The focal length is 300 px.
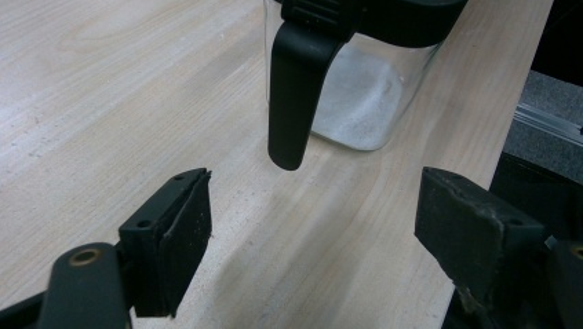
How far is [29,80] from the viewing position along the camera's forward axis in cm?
17.2

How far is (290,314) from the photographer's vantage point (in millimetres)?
115

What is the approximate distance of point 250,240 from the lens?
13.0 cm

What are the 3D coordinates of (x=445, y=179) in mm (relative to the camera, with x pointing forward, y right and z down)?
(87, 45, 4)

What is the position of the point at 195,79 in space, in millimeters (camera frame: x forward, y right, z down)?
(181, -59, -52)

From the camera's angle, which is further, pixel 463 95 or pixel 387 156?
pixel 463 95

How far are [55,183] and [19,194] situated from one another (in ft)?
0.047

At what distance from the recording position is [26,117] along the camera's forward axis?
158mm

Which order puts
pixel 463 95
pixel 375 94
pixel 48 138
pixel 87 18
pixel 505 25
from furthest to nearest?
pixel 505 25
pixel 87 18
pixel 463 95
pixel 48 138
pixel 375 94

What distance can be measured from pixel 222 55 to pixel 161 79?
4.1 cm

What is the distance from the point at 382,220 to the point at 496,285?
70mm

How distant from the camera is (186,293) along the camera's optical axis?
11.6cm

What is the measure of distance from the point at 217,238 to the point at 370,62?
0.096 meters

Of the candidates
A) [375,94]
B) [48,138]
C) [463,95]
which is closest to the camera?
[375,94]

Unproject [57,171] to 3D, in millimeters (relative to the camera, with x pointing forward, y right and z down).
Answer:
(142, -112, 3)

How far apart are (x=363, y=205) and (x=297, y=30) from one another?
8.6 centimetres

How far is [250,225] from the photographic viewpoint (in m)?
0.134

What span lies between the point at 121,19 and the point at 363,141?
0.189 m

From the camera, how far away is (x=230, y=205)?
138 millimetres

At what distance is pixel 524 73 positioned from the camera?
0.666ft

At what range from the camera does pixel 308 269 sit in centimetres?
12.5

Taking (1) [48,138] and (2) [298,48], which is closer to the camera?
(2) [298,48]

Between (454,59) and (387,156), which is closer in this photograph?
(387,156)
